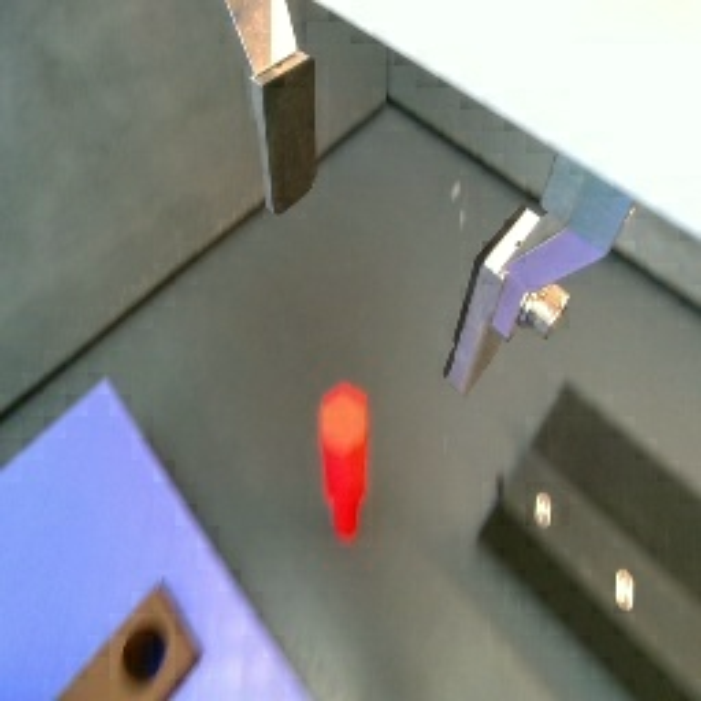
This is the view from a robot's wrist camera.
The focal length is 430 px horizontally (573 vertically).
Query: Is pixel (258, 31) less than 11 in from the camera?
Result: yes
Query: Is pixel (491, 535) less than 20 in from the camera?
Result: yes
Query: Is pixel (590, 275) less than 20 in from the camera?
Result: yes
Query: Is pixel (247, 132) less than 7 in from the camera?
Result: no
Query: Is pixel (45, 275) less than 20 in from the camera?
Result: yes
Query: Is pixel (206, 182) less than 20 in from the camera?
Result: yes
